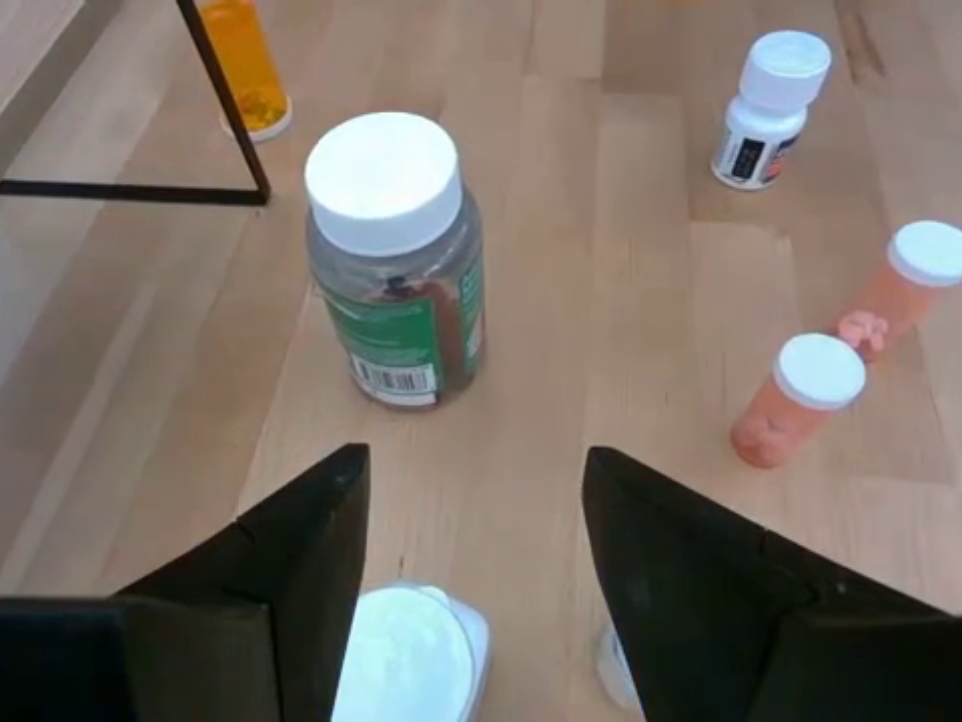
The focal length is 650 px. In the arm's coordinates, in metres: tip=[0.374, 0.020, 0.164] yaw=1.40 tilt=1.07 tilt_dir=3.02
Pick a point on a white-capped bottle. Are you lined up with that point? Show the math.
White-capped bottle: pixel (411, 652)
Where the gripper would land if it went straight down: (491, 651)
Offset right in the picture ≈ -0.021 m
Offset up in the picture ≈ -0.004 m
Picture right, in the arm's axes = (cos(yaw), sin(yaw)) = (cos(1.40), sin(1.40)) = (0.170, 0.985)
Picture up, in the arm's axes = (-sin(yaw), cos(yaw)) = (-0.985, 0.170)
Move = offset right × picture right + offset up × picture up = -0.021 × (0.170, 0.985) + (-0.004) × (-0.985, 0.170) = (0.000, -0.021) m
New position = tip + move = (0.374, 0.020) + (0.000, -0.021) = (0.374, -0.001) m
Distance to move = √(0.000² + (-0.021)²) = 0.021 m
Lined up (within 0.02 m)? 0.021 ≥ 0.02, so no
